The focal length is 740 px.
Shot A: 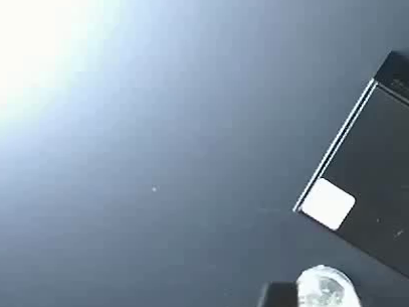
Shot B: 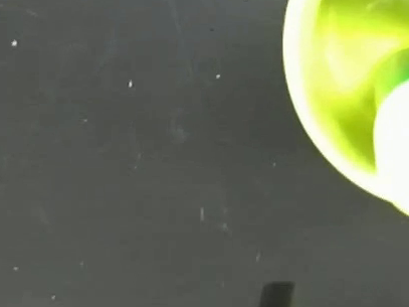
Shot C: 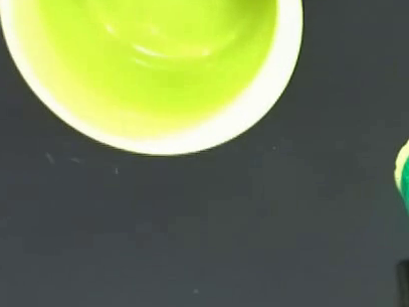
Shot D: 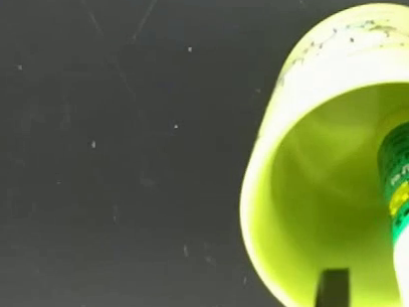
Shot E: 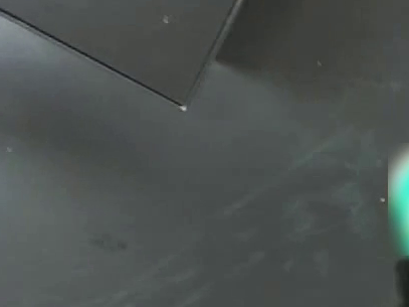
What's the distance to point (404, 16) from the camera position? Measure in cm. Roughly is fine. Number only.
38

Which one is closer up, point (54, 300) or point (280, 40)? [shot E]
point (280, 40)

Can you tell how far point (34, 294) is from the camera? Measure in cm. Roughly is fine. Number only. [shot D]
35

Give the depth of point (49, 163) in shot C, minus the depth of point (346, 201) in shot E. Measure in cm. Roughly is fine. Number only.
-7

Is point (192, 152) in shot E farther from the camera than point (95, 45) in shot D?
yes

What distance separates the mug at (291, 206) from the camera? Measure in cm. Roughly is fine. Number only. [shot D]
26

